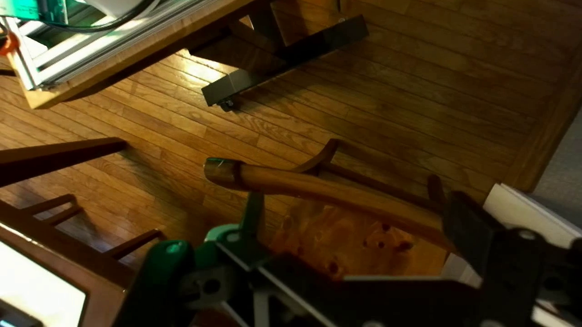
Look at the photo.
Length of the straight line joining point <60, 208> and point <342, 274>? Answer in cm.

Roughly 153.1 cm.

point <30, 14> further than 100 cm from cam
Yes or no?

No

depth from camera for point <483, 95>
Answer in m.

Estimated at 1.181 m.

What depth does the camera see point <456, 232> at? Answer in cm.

I'd estimate 14.8 cm.

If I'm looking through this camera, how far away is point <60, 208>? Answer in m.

About 1.693 m from the camera.

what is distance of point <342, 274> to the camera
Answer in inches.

The depth is 35.8 in.

